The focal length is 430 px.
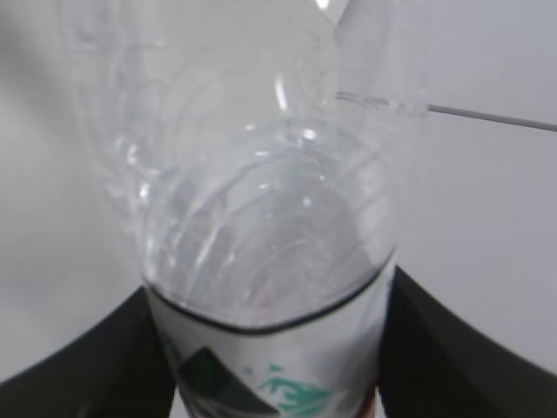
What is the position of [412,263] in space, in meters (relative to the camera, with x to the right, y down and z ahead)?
(0.124, 0.066, 0.400)

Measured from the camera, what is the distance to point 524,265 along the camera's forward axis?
1.243 feet

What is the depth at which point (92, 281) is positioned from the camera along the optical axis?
0.846 feet

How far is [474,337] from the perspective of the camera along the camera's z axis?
0.079m

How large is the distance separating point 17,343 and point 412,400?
0.217 meters

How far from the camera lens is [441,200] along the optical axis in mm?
407

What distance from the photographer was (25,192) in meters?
0.209

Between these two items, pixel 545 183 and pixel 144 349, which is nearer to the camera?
pixel 144 349

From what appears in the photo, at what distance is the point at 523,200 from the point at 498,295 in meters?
0.090

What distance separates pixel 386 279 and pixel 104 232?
20.3 centimetres

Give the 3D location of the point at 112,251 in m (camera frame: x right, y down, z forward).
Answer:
(-0.104, 0.036, 0.266)

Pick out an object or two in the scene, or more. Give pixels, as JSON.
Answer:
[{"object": "white label", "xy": [269, 370]}, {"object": "clear bottle", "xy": [269, 199]}]

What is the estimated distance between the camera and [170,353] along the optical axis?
9.4 centimetres

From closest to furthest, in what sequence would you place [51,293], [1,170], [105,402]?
[105,402] → [1,170] → [51,293]

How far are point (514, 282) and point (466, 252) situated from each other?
0.046 m

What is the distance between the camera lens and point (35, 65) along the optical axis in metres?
0.198

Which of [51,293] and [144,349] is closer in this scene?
[144,349]

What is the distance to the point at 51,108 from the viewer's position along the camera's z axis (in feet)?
0.691
